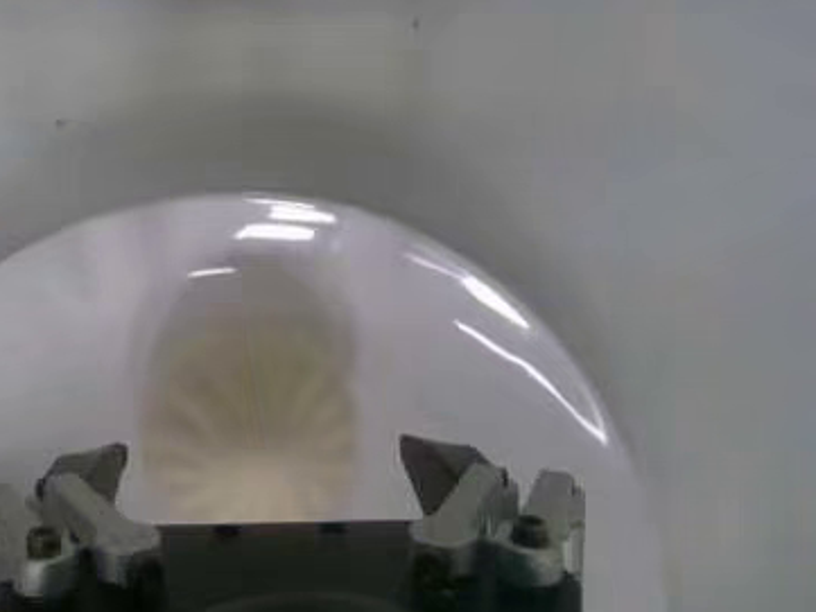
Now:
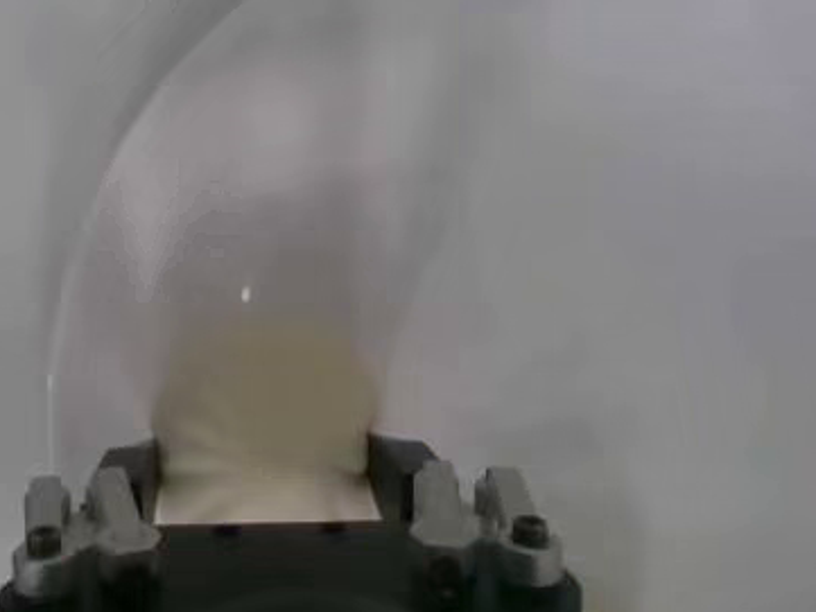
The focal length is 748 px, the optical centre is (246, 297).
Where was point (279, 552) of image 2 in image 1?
on the gripper
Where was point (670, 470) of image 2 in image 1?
out of view
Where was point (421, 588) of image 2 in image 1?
on the gripper
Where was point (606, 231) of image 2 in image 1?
[306, 460]
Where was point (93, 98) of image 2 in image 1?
out of view
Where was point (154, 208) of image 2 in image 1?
out of view
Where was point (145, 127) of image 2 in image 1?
out of view
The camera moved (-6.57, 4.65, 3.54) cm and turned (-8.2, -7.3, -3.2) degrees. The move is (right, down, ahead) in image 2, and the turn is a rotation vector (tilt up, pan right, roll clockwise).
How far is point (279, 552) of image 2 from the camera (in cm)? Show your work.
In image 1: it moves with the camera, so can't triangulate
Depth by eye ≈ 16.2 cm
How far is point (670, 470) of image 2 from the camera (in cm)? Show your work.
In image 1: out of view, so can't triangulate
Depth by eye ≈ 26.3 cm
